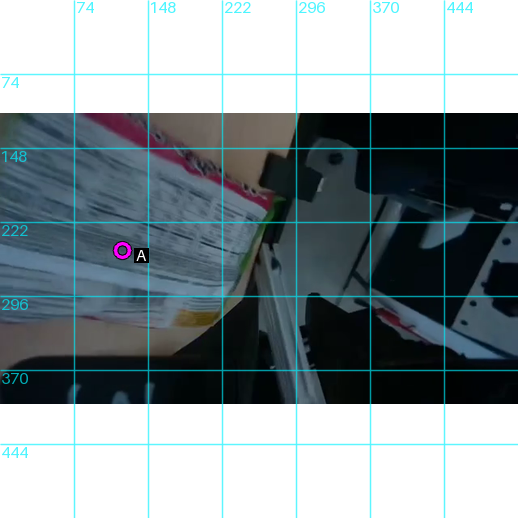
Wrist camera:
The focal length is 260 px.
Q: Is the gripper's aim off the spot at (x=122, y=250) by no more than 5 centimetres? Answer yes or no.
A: No
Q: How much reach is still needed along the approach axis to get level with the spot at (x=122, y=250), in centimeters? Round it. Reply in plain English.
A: Depth-wise, along the approach, the spot at (x=122, y=250) lies in front of the fingers by 4 centimetres.
